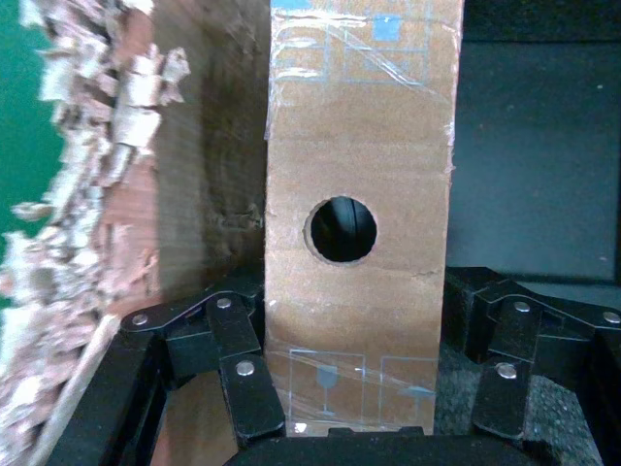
the cardboard box @ x=353, y=146 ↔ pixel x=494, y=45 distance: 27.3 centimeters
pixel x=301, y=319 to pixel x=310, y=119 straight line: 6.0 centimeters
pixel x=542, y=44 or pixel x=274, y=283 in front: Pixel x=274, y=283
Distance (pixel x=406, y=76, pixel x=319, y=117): 2.7 centimeters
the cardboard box @ x=353, y=146 distance from viewpoint: 12.3 centimeters
pixel x=319, y=117 depth from viewpoint: 12.4 centimeters
excess range of pixel x=494, y=45 relative to pixel x=406, y=76: 20.8 centimeters
pixel x=301, y=319 observed depth: 12.8 centimeters
